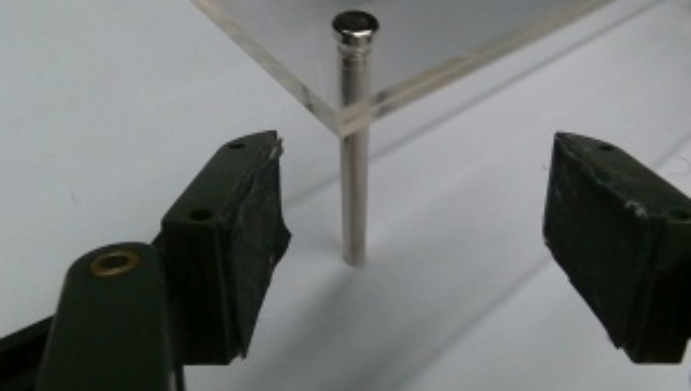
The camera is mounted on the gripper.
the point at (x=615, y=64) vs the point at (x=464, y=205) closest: The point at (x=464, y=205)
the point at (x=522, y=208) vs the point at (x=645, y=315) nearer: The point at (x=645, y=315)
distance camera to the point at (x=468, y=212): 14.8 cm
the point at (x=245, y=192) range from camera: 7.6 cm
